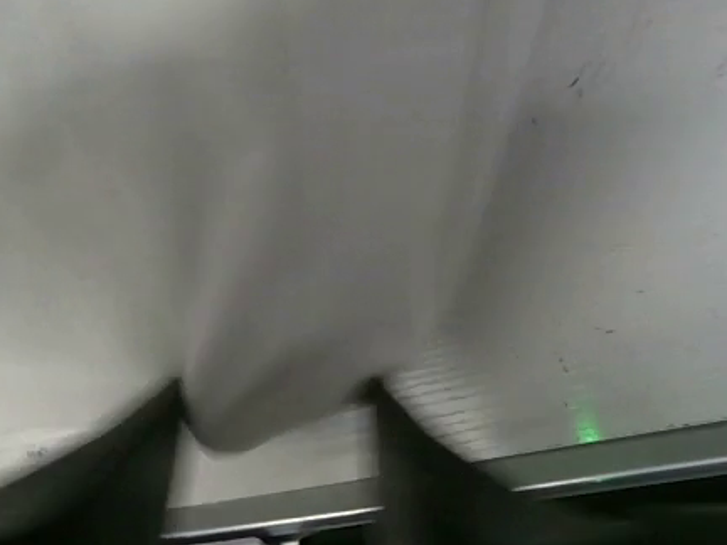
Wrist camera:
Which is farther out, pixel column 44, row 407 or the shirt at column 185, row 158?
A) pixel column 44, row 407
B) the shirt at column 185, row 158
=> A
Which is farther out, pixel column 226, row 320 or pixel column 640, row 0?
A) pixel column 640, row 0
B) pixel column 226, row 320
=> B
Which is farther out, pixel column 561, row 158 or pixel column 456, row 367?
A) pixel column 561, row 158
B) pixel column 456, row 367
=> B
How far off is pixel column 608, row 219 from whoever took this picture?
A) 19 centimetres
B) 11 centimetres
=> B
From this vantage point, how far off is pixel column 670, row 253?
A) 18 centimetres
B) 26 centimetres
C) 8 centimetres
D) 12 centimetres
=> D
